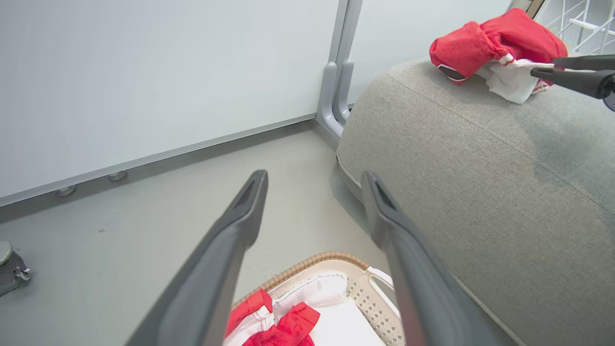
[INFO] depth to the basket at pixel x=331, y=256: 368 mm
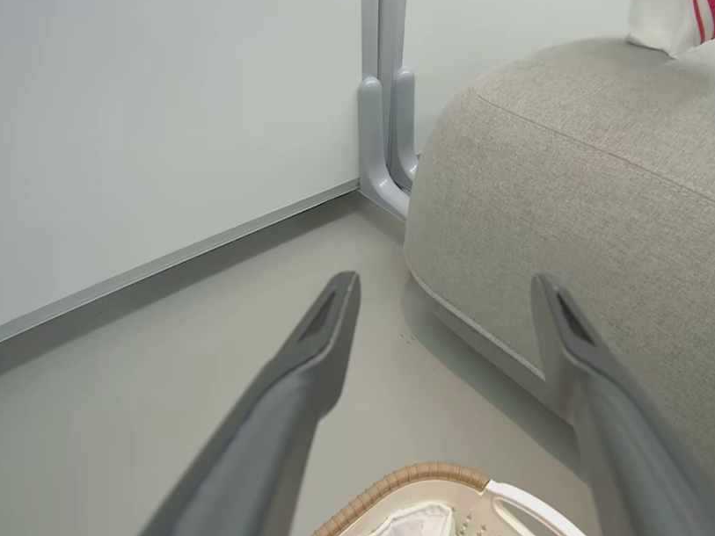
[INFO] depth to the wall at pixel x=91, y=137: 484 mm
